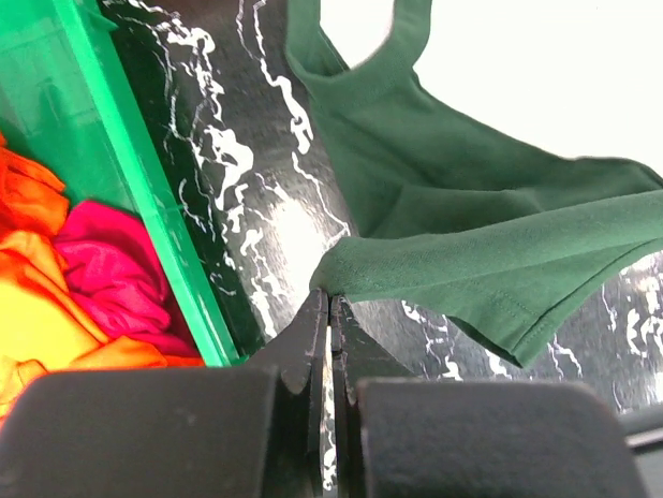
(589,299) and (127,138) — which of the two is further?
(589,299)

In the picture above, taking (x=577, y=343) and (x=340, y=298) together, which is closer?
(x=340, y=298)

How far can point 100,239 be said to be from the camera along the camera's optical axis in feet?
0.960

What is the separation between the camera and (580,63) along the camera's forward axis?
26.9 centimetres

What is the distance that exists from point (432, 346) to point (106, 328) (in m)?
0.236

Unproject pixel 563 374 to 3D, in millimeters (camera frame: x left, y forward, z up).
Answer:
(-184, 326, -99)

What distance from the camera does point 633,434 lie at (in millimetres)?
31

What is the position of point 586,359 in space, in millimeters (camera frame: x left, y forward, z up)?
(-200, 322, -86)

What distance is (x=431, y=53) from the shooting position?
10.77 inches

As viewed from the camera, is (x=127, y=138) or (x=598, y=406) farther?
(x=127, y=138)

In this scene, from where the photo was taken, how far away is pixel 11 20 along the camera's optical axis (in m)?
0.284

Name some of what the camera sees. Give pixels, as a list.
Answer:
- dark green sleeve (473, 257)

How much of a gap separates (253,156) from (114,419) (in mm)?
282

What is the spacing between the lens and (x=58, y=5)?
0.734 feet

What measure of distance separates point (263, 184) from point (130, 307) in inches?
4.91

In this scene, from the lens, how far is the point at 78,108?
0.296 metres

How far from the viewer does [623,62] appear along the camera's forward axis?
26.7 centimetres

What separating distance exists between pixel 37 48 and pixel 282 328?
0.308 meters
